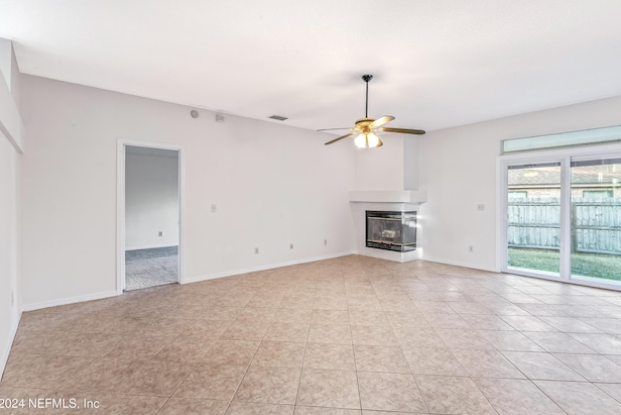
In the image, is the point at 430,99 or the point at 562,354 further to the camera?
the point at 430,99

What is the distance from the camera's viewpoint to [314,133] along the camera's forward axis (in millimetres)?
6179

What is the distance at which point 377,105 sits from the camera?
176 inches

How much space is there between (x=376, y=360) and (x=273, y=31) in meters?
2.81

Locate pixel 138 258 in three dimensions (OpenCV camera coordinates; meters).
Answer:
(-3.66, 1.09, 6.40)

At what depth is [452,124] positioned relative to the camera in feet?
18.5

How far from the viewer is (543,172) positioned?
16.0ft

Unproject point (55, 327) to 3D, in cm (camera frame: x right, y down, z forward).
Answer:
(-251, 118, 296)

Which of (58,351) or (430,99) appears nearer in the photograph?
(58,351)

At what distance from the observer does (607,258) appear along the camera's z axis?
4.37m

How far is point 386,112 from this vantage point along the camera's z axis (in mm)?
4796

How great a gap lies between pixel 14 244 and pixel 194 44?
265 centimetres

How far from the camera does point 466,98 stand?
163 inches

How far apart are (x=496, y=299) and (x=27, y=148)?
5887mm

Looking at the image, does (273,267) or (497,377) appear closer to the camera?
(497,377)

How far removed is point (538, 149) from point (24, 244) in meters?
7.18

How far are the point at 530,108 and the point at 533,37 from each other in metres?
2.49

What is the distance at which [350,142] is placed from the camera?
22.3 ft

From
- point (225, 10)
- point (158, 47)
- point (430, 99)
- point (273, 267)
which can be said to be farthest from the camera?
point (273, 267)

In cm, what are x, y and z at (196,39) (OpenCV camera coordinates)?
(-102, -149, 266)

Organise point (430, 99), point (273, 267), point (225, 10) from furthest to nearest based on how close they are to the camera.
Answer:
point (273, 267)
point (430, 99)
point (225, 10)

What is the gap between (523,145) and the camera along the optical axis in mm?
4999

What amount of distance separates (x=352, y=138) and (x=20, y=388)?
20.2ft
